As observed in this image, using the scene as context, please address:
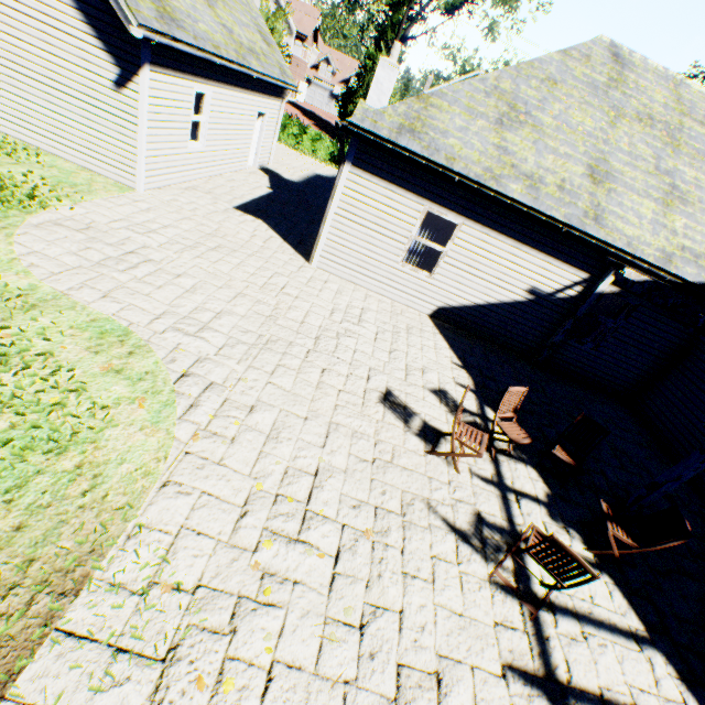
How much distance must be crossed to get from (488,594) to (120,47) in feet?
39.5

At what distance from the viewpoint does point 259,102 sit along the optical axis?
13.8 m

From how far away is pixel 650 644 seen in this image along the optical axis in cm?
434

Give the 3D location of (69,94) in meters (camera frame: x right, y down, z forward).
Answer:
(-6.62, -6.05, 8.26)

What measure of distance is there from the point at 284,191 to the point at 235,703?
15.4 m

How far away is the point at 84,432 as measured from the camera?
381 centimetres

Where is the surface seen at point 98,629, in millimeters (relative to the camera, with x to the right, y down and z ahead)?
(-1933, 2109, 2684)

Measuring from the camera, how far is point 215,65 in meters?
10.1

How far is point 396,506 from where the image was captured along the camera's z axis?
4.55 metres

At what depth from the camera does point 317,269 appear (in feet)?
31.5

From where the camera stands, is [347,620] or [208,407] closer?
[347,620]

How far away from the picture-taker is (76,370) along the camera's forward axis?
437 centimetres

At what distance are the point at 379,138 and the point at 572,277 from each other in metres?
5.75

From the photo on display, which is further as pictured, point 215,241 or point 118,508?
point 215,241

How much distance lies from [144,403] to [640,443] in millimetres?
10594

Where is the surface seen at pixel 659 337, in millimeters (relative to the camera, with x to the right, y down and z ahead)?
(8091, -392, 9297)

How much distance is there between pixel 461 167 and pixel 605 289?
15.7 feet

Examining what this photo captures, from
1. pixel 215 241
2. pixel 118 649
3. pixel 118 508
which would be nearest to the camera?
pixel 118 649

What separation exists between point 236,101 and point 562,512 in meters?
14.8

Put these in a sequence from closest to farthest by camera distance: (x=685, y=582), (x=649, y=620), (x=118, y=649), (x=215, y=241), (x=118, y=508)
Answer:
(x=118, y=649)
(x=118, y=508)
(x=649, y=620)
(x=685, y=582)
(x=215, y=241)

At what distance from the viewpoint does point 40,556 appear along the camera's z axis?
2.89 m

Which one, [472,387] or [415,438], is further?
[472,387]

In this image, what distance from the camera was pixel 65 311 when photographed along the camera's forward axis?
16.6 feet
